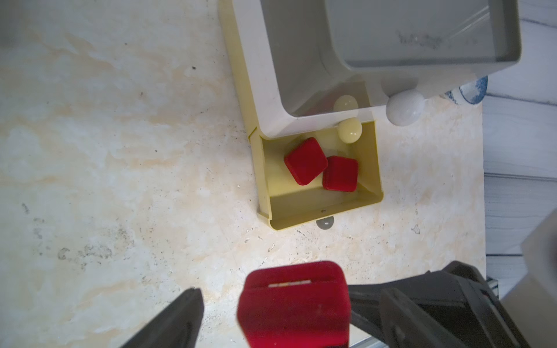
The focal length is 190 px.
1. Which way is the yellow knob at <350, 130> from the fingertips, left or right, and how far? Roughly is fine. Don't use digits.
right: seventy-three millimetres
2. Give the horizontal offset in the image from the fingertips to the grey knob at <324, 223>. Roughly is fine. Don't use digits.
right: sixty-five millimetres
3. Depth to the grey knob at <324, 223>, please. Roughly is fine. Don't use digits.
three hundred twenty millimetres
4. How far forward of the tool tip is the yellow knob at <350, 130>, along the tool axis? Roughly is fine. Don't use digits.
one hundred sixty millimetres
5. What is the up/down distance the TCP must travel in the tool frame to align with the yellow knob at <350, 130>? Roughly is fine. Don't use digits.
up: forty millimetres
